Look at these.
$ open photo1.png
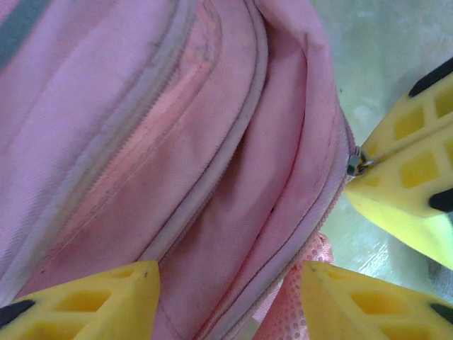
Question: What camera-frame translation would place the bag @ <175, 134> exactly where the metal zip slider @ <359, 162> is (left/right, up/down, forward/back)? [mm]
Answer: 64 millimeters right, 10 millimeters down, 6 millimeters back

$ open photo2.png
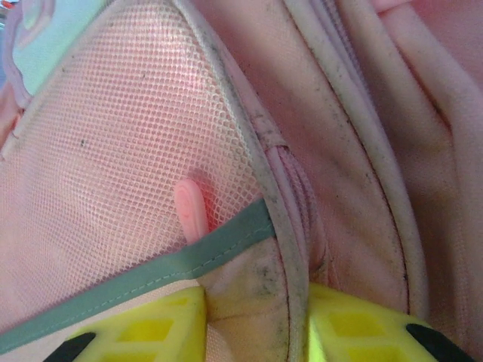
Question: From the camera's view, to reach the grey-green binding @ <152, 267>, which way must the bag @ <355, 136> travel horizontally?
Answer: left

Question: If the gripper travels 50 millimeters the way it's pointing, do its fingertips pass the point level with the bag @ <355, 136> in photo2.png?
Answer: yes

